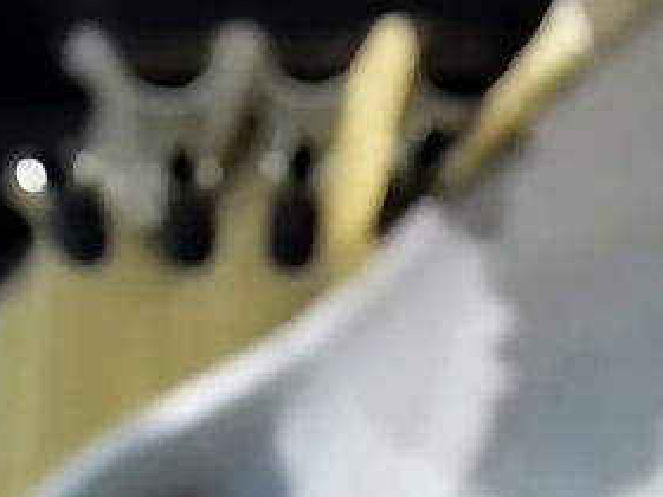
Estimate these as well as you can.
Operator: Tell me the distance between the spot at pixel [361, 346] and the spot at pixel [635, 43]. Give it in mm. A rough figure will do.
Robot: My estimate is 70 mm.
Operator: Tell me the distance between the spot at pixel [226, 488] and the spot at pixel [496, 304]. Give it in mm. A rough figure will do.
Robot: My estimate is 64 mm.
Operator: Tell me the distance between the spot at pixel [273, 476] and the spot at pixel [522, 8]. Give it in mm. A rough figure will do.
Robot: My estimate is 97 mm.
Operator: What is the distance between the camera and the spot at pixel [635, 43], in mm? A rough figure will do.
Robot: I'd estimate 145 mm.
Operator: How much greater is the camera distance to the spot at pixel [422, 240] than to the spot at pixel [522, 8], in mm? A rough figure will do.
Robot: The spot at pixel [422, 240] is 62 mm farther back.
